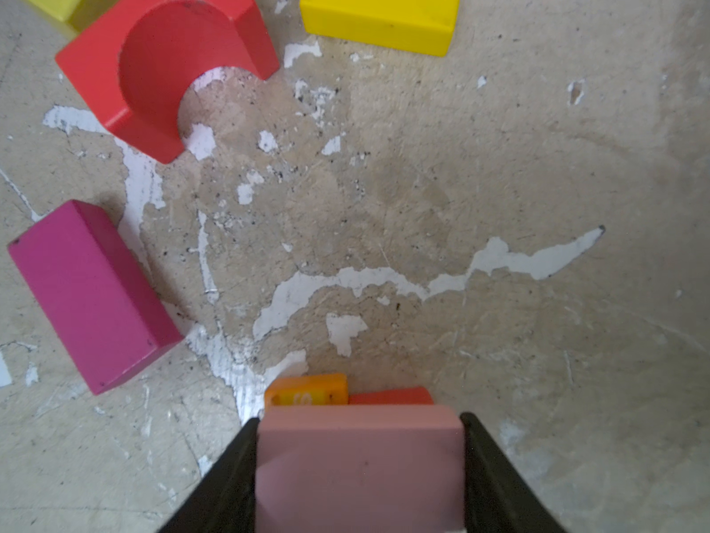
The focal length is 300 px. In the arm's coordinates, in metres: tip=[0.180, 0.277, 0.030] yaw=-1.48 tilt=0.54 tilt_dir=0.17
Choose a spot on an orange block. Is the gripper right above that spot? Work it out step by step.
Orange block: pixel (307, 391)
Where the gripper would land: (353, 411)
Error right in the image: about -0.016 m
Error up in the image: about 0.011 m
Image right, in the arm's axes = (cos(yaw), sin(yaw)) = (cos(-1.48), sin(-1.48)) = (0.091, -0.996)
Image up, in the arm's axes = (-sin(yaw), cos(yaw)) = (0.996, 0.091)
Move = error right * image right + error up * image up = -0.016 * (0.091, -0.996) + 0.011 * (0.996, 0.091) = (0.009, 0.017) m
Goal = tip + move = (0.180, 0.277) + (0.009, 0.017) = (0.189, 0.294) m
Distance to move = sqrt(0.009^2 + 0.017^2) = 0.019 m
Lined up (within 0.02 m)? 0.019 < 0.02, so yes
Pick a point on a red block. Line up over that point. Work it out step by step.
Red block: pixel (390, 395)
Where the gripper would land: (353, 411)
Error right in the image: about 0.014 m
Error up in the image: about 0.006 m
Image right, in the arm's axes = (cos(yaw), sin(yaw)) = (cos(-1.48), sin(-1.48)) = (0.091, -0.996)
Image up, in the arm's axes = (-sin(yaw), cos(yaw)) = (0.996, 0.091)
Move = error right * image right + error up * image up = 0.014 * (0.091, -0.996) + 0.006 * (0.996, 0.091) = (0.007, -0.013) m
Goal = tip + move = (0.180, 0.277) + (0.007, -0.013) = (0.187, 0.264) m
Distance to move = sqrt(0.007^2 + (-0.013)^2) = 0.015 m
Already lined up (within 0.02 m)? 0.015 < 0.02, so yes
